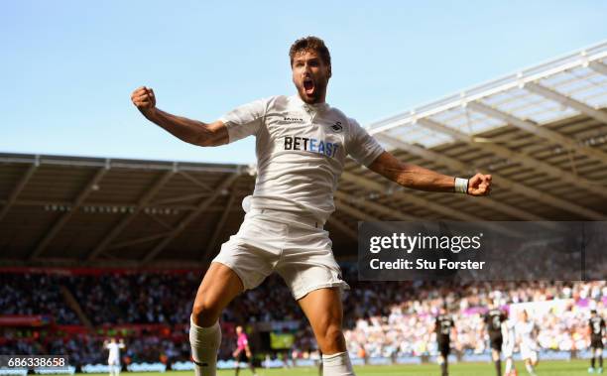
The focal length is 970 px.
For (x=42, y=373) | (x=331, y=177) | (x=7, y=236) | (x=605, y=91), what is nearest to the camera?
(x=331, y=177)

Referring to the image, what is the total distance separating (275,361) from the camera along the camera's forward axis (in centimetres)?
4869

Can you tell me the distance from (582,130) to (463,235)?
12.9 metres

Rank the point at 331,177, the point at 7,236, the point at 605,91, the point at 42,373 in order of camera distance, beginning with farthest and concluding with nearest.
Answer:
the point at 7,236
the point at 42,373
the point at 605,91
the point at 331,177

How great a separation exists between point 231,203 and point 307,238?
147ft

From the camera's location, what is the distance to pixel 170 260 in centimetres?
5922

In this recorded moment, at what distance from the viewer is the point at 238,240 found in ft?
20.1

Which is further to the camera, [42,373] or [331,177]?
[42,373]

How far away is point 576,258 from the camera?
42219 millimetres

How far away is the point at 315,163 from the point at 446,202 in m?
43.6

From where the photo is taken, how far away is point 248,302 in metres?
56.9

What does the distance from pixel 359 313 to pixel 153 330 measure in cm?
1124

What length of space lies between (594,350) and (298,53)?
22528 millimetres

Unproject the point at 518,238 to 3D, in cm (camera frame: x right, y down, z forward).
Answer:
(1062, 250, 4797)

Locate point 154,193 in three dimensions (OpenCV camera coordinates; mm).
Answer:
(-7378, 294, 47938)

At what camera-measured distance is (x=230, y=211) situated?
52.6 metres

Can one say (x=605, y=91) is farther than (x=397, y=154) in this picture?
No

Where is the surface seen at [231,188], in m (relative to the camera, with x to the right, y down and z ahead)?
(-3.63, 0.05, 48.94)

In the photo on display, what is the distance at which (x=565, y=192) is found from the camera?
147ft

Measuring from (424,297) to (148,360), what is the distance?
14151 mm

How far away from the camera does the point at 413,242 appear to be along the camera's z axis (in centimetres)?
4750

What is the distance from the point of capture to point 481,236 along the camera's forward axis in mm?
50406
